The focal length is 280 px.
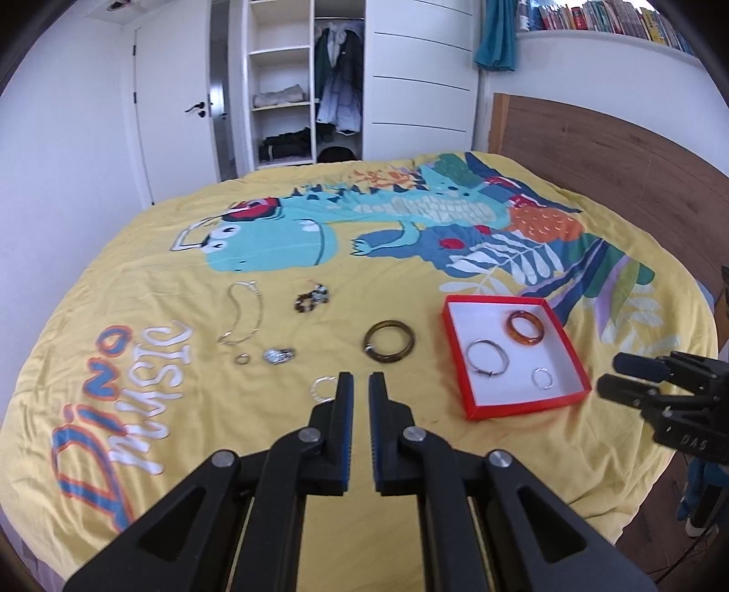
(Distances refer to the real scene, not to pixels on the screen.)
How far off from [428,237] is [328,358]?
414 millimetres

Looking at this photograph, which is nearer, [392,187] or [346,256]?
[346,256]

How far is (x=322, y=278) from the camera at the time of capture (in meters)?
0.527

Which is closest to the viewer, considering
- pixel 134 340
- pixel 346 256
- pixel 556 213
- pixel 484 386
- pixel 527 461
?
pixel 527 461

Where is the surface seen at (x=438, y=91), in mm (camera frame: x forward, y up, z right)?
(1267, 1295, 468)

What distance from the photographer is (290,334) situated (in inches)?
16.73

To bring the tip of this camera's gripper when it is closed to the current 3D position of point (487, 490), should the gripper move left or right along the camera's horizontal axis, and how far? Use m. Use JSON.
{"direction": "right", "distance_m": 0.033}

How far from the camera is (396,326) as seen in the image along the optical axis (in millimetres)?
439

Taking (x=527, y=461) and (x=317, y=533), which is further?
(x=527, y=461)

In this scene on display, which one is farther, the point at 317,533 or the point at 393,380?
the point at 393,380

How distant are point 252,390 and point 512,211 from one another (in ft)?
2.829

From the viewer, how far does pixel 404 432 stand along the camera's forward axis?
0.249 ft

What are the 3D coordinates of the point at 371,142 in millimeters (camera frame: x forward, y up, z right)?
(1437, 965, 63)

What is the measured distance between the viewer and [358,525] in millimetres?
217

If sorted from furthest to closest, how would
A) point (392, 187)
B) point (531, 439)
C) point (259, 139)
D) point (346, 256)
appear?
1. point (259, 139)
2. point (392, 187)
3. point (346, 256)
4. point (531, 439)

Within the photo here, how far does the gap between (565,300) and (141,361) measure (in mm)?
802

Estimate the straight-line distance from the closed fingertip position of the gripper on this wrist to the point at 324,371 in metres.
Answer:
0.257

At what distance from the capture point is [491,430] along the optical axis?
0.299 m

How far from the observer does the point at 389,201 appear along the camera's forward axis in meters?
0.826

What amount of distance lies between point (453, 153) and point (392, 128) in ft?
1.713

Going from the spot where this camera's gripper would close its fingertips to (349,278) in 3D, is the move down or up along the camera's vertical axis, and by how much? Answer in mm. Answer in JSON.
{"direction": "up", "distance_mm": 90}

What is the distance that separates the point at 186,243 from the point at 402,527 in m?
0.796

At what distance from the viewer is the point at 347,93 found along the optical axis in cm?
125.4

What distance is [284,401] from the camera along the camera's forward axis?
336 mm

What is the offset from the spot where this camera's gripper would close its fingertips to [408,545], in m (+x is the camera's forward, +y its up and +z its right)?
(0.069, -0.202, 0.047)

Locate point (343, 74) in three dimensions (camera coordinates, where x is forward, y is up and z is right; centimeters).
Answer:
(118.5, 133.2, -10.0)

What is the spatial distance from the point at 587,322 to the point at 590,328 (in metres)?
0.022
